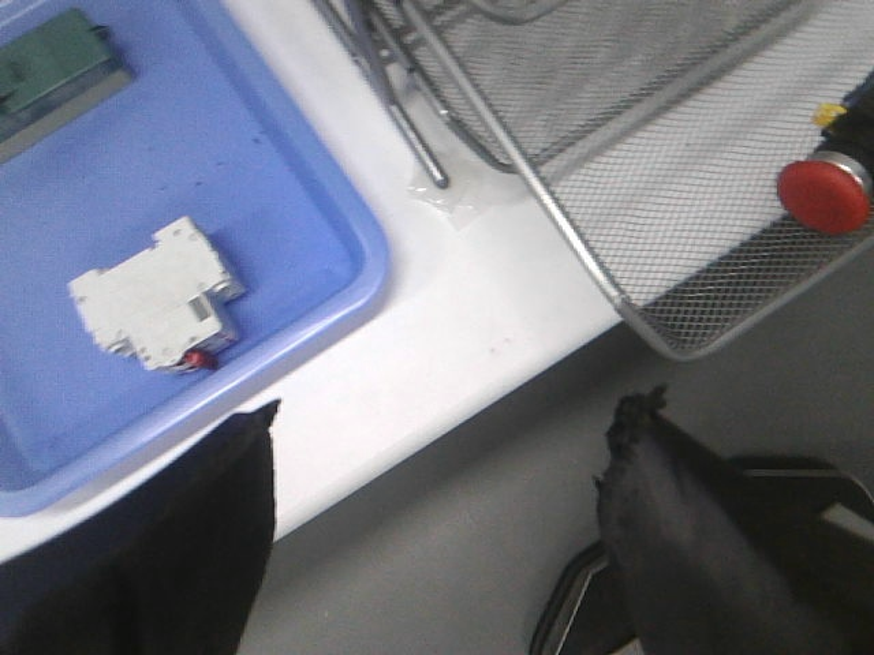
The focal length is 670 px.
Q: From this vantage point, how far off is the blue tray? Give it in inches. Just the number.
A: 16.3
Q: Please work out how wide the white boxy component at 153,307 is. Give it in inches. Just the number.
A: 3.0
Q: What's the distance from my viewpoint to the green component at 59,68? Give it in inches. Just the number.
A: 15.5
